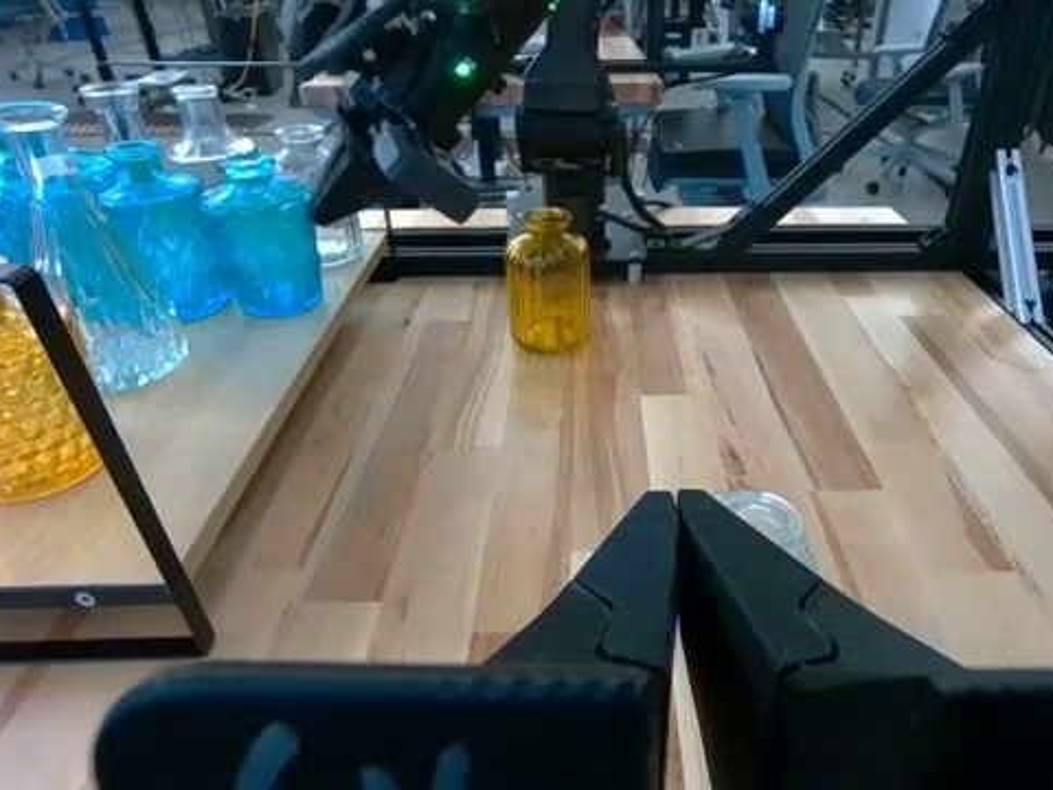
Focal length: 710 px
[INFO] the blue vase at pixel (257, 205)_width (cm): 6.1
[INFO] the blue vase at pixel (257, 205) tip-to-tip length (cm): 10.4
